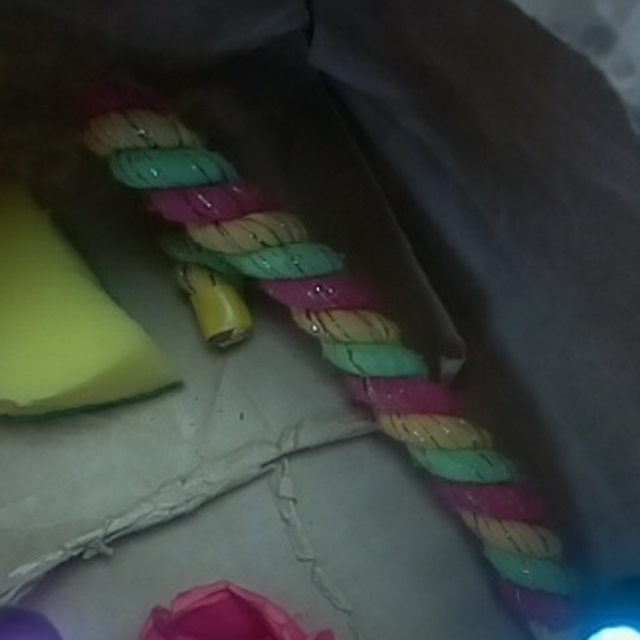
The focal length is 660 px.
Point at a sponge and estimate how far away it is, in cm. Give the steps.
Position in the image: (44, 343)
Edges: (30, 194), (71, 408)
Size in pixels = sqrt((71 - 30)^2 + (408 - 194)^2) = 218 px
True size ≈ 5.5 cm
Distance from the camera = focal length * true size / size in pixels = 660 * 5.5 / 218 = 16.7 cm
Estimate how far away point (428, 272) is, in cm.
18.1
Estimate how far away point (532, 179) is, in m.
0.141
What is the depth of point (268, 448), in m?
0.180
